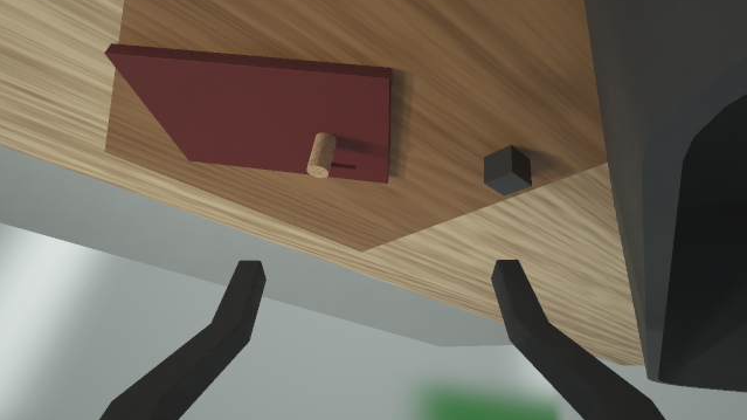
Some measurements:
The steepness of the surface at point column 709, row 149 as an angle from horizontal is 0°.
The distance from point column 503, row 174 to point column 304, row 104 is 13.0 centimeters.
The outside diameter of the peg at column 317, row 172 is 1.4 centimeters.
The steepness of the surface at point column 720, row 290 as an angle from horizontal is 90°.
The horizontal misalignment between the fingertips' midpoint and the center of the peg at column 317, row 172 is 8.1 centimeters.
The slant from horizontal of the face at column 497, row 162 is 90°.
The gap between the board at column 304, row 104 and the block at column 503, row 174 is 6.5 centimeters.
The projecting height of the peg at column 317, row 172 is 2.6 centimeters.
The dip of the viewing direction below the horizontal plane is 26°.
